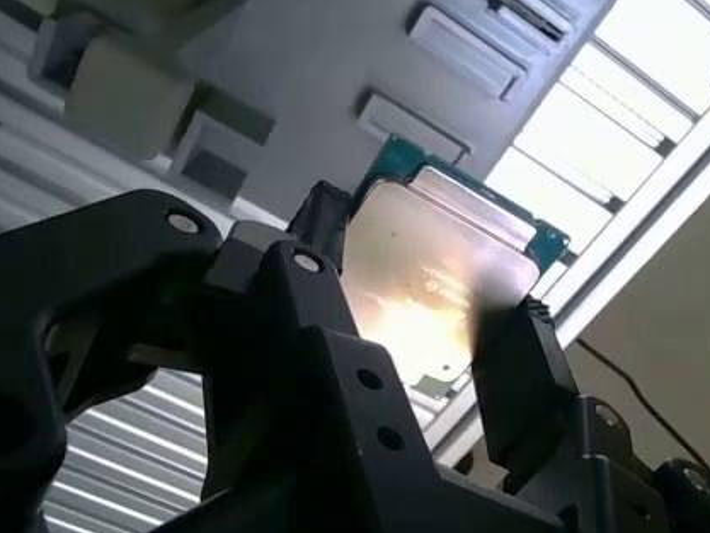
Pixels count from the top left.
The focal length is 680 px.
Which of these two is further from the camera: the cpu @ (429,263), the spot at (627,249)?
the spot at (627,249)
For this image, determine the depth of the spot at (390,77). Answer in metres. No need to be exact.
0.33 metres
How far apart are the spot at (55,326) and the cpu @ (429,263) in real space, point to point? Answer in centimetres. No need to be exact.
8 centimetres
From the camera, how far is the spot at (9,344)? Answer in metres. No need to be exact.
0.07 metres
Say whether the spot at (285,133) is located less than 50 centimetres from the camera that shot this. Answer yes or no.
yes
